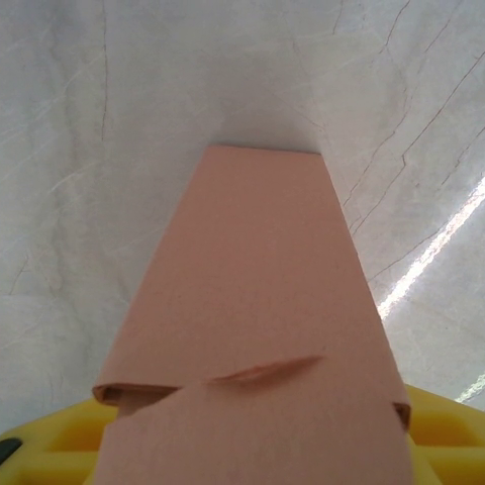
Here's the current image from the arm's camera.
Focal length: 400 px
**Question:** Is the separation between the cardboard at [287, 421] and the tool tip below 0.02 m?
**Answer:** No

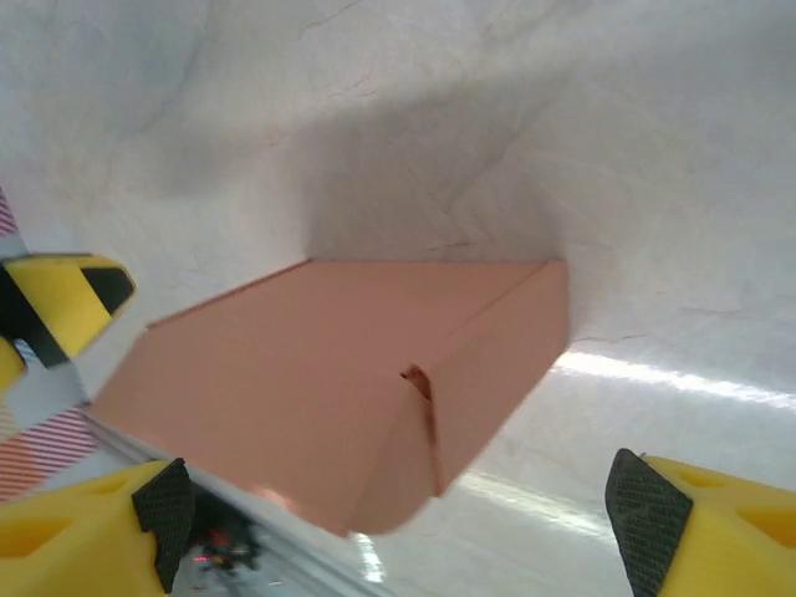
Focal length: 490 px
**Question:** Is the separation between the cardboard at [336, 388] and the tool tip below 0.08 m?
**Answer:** Yes

